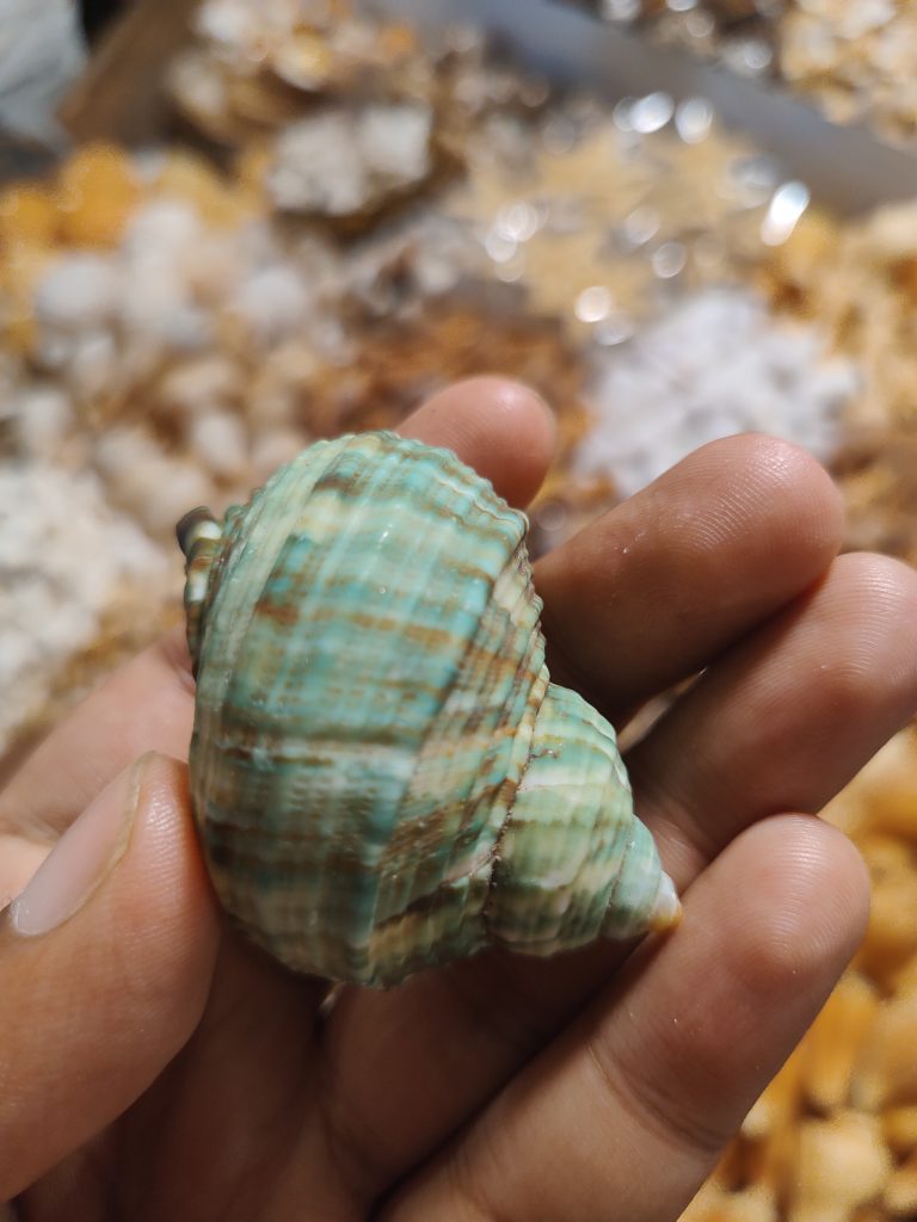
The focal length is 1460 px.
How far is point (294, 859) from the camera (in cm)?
13.5
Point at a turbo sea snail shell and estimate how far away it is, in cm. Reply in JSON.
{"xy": [399, 726], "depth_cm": 13.4}
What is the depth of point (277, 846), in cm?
13.5
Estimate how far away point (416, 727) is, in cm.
13.4
